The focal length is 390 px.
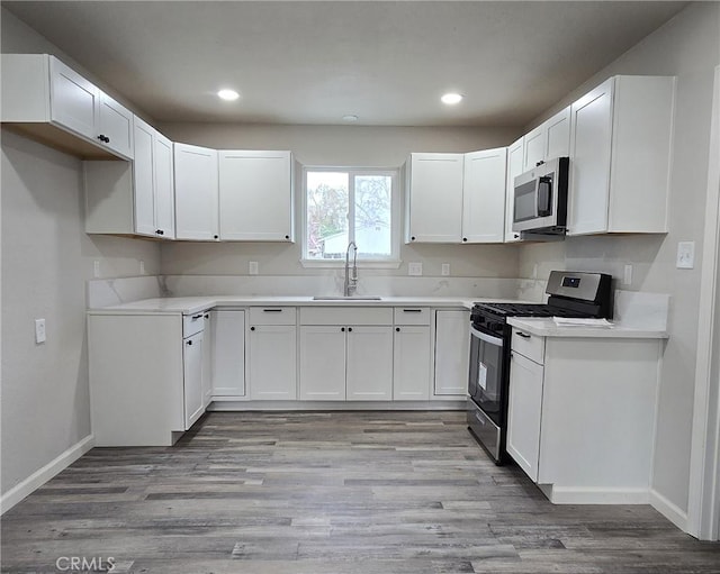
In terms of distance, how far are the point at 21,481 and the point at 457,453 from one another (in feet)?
8.21

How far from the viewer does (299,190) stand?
3.82 m

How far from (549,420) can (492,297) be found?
6.24 ft

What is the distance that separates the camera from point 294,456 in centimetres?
257

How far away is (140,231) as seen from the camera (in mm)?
2664

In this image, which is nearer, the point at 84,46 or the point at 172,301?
the point at 84,46

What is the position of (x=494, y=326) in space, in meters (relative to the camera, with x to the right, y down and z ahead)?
(0.89, 0.26, 2.60)

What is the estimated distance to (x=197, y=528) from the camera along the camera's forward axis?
6.11 feet

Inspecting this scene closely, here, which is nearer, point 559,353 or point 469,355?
point 559,353

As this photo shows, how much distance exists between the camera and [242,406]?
335 cm

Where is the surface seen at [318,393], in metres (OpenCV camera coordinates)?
(-0.35, 0.90, 3.31)

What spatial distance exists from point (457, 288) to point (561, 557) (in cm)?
246

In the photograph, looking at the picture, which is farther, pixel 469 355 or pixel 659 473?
pixel 469 355

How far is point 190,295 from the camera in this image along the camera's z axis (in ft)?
12.3

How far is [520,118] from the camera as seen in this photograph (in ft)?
11.7

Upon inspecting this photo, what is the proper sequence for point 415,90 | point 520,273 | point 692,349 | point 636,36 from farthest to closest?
point 520,273 → point 415,90 → point 636,36 → point 692,349

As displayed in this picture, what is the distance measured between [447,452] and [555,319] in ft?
3.78

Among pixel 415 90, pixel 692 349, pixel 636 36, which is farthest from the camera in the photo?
pixel 415 90

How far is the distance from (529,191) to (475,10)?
1.16 m

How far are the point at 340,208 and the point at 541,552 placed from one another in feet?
10.0

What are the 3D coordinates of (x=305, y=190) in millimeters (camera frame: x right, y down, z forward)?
(-533, -945, 3836)

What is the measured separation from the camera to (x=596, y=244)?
255 cm

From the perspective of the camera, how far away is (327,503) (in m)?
2.06
